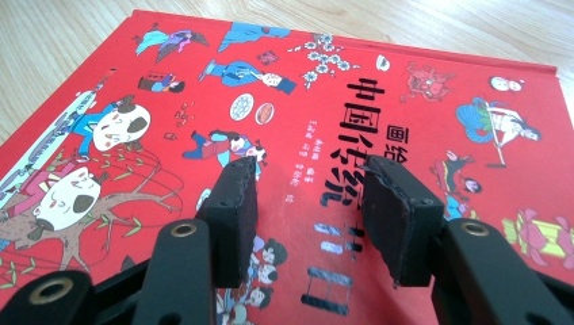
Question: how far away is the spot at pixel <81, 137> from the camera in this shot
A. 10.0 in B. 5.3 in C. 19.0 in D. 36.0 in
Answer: B

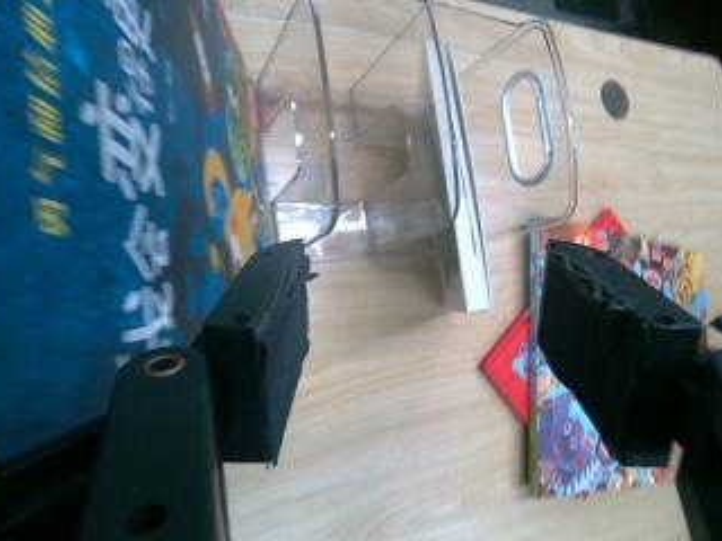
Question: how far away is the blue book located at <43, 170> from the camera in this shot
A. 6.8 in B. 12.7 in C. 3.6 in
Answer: C

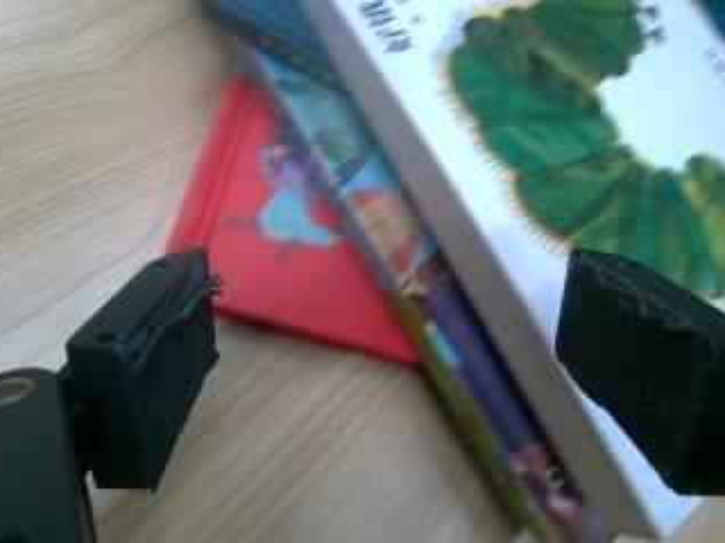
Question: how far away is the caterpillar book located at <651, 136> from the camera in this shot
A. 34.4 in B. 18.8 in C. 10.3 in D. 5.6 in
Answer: D

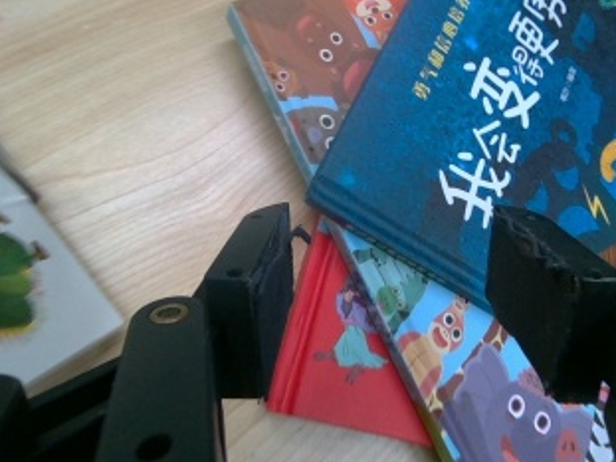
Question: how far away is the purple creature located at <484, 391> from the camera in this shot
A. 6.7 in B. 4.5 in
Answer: A

